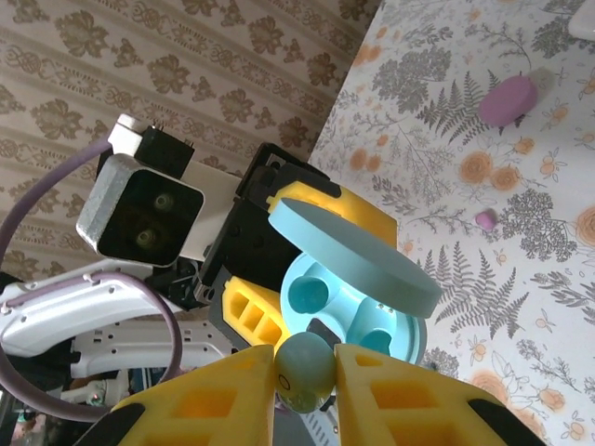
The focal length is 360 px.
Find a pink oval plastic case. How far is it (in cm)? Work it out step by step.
Position in the image: (507, 99)
Opposite edges: (496, 86), (518, 117)
Size in the image = sqrt((518 - 496)**2 + (117 - 86)**2) = 38 px
True size ~ 4.5 cm
Depth = focal length * true size / size in the image = 360 * 4.5 / 38 = 42.6 cm
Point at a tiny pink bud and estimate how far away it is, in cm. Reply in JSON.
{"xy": [484, 219], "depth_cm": 40.8}
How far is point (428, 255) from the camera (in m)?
0.463
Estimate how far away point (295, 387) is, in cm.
8.3
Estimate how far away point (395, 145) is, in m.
0.555
